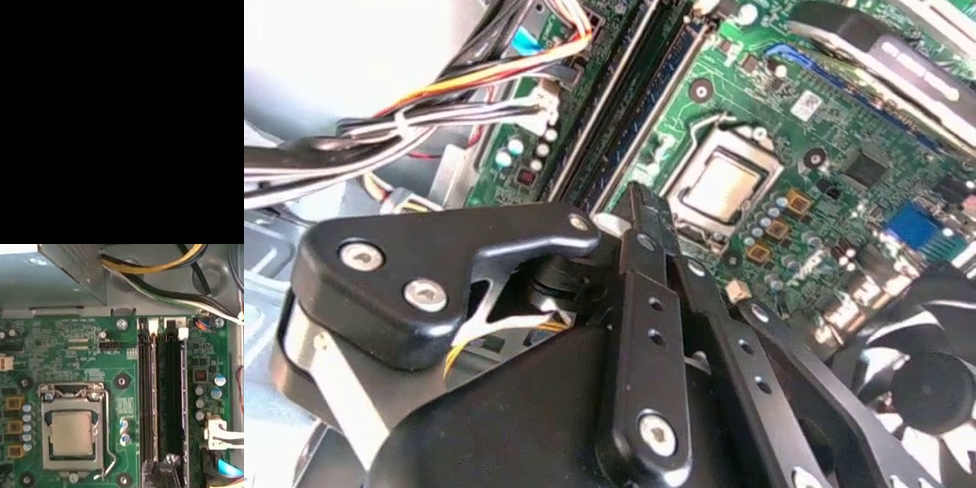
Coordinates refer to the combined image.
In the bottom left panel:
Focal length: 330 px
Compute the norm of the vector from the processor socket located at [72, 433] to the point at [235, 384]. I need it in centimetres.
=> About 13.0 centimetres.
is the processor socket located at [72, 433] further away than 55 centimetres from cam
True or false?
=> False.
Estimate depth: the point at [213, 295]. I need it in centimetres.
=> About 25.2 centimetres.
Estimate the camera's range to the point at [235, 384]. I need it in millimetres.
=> About 254 millimetres.
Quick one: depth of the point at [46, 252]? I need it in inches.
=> About 4.6 inches.
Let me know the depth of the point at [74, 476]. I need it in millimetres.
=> About 256 millimetres.
